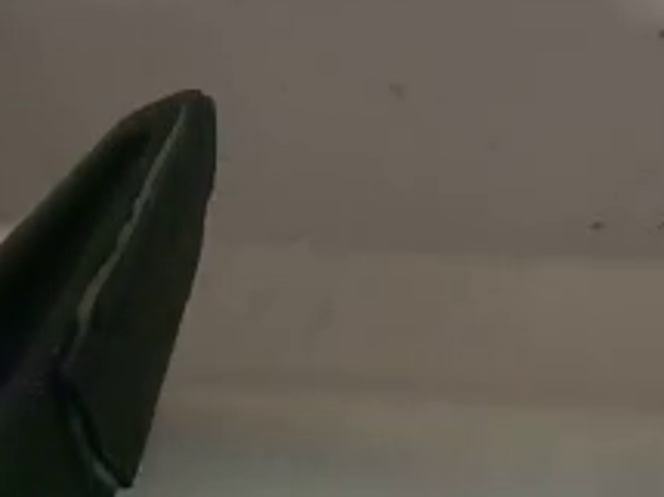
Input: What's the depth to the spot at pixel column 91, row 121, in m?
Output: 0.296 metres
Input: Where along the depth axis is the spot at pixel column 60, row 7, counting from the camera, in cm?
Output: 30.1 centimetres
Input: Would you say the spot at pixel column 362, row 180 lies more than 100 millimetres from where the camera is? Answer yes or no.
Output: yes
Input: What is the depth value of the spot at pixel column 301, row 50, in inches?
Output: 11.7 inches
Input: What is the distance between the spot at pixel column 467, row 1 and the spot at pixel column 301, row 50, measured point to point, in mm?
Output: 51 millimetres
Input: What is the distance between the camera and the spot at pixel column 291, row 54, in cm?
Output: 29.7 centimetres
